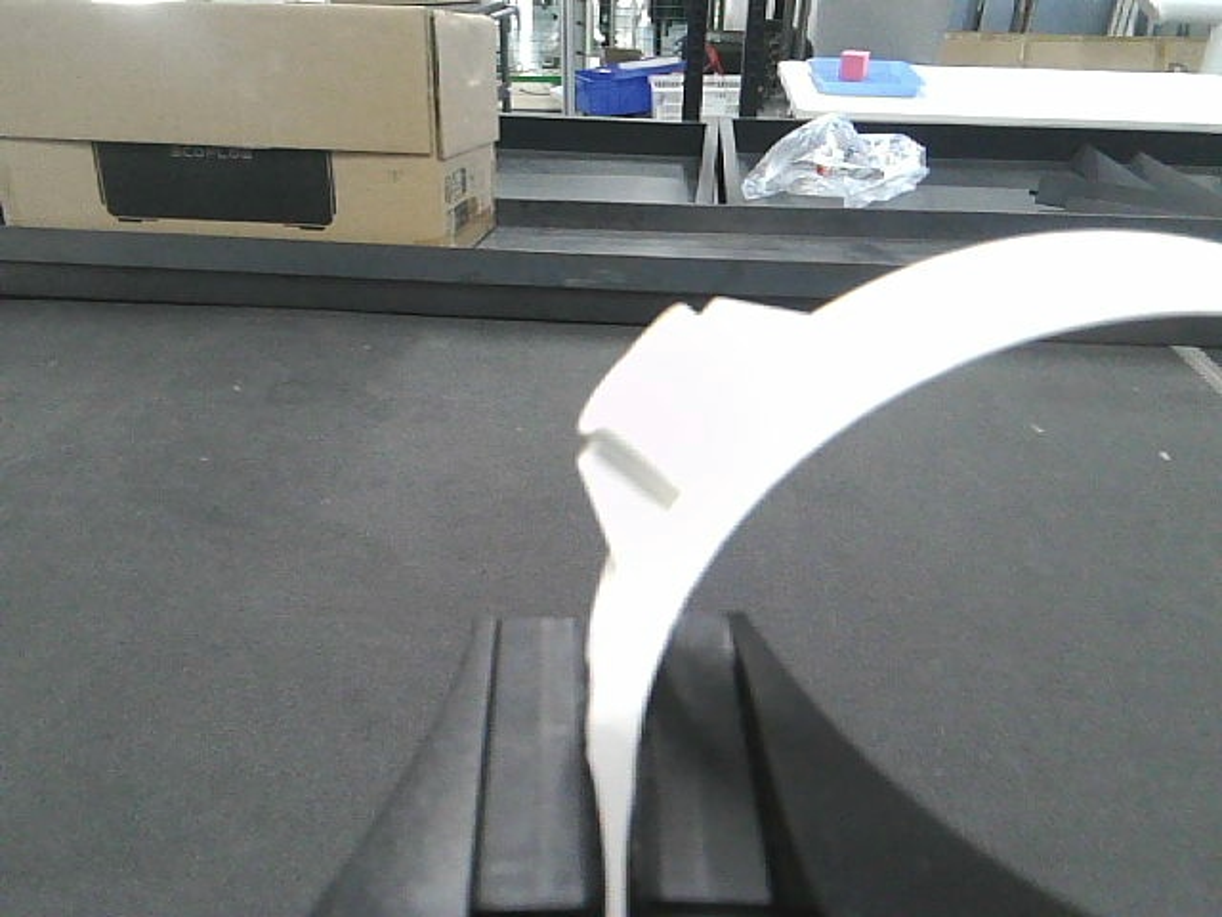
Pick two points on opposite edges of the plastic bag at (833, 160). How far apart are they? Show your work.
Physical span ~ 27.4 cm
Endpoints: (767, 154), (927, 169)
Apparent span = sqrt((927 - 767)**2 + (169 - 154)**2) = 161 px
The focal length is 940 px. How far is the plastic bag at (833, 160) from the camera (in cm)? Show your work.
Depth = focal length * physical span / apparent span = 940 * 27.4 / 161 = 160.0 cm
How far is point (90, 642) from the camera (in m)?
0.577
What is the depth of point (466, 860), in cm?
7.6
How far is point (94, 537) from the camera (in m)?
0.666
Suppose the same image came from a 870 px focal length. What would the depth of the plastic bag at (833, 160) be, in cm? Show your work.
Depth = focal length * physical span / apparent span = 870 * 27.4 / 161 = 148.1 cm
